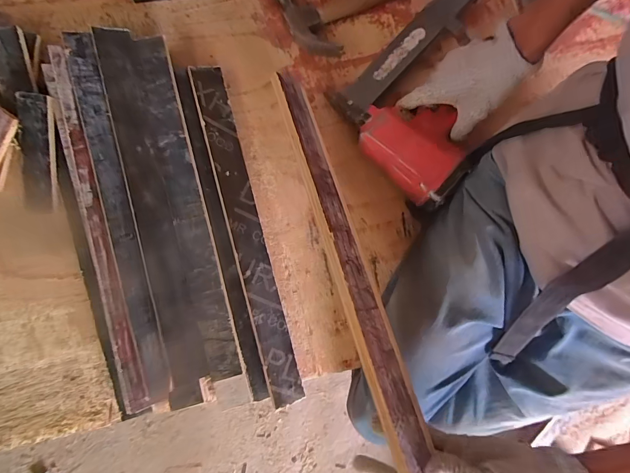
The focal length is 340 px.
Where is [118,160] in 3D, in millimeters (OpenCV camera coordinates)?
(-267, -103, 460)

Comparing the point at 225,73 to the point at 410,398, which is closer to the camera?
the point at 410,398

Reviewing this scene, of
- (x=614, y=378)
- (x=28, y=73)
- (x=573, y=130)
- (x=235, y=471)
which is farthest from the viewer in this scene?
(x=235, y=471)

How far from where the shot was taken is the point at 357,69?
1.800 feet

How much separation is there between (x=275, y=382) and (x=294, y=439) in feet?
2.695

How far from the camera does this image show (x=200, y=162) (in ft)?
1.603

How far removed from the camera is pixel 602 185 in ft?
1.020

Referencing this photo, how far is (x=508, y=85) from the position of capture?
0.399 metres

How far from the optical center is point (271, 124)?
0.529 meters

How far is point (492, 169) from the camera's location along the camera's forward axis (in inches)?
16.55

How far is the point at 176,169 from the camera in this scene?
0.478 metres

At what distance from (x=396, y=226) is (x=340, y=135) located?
168 mm

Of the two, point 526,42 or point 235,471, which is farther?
point 235,471

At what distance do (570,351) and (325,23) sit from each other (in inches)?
23.15

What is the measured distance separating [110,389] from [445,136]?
0.620m

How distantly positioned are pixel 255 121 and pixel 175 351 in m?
0.356

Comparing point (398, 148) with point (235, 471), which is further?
point (235, 471)

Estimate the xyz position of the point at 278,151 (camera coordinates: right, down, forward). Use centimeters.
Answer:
(-5.7, -13.3, 52.9)

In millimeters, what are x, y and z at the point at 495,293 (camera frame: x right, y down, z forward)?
(223, 71, 416)

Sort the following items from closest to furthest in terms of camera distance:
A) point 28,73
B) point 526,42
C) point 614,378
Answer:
point 526,42 → point 614,378 → point 28,73

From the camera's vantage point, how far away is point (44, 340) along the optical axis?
49.1 centimetres

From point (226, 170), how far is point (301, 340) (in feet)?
0.908

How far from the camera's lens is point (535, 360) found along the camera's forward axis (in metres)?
0.462
